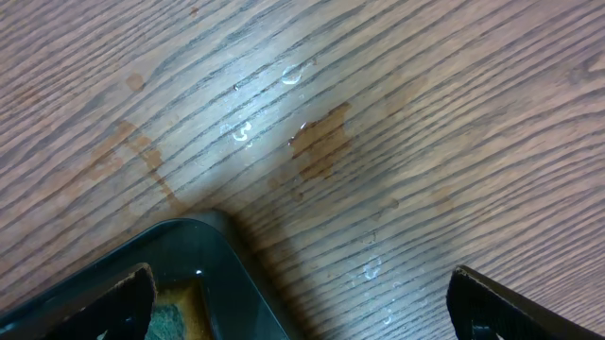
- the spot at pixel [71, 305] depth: 0.07 m
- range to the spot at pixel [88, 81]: 0.17 m
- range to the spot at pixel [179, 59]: 0.17 m
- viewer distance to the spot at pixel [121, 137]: 0.17 m
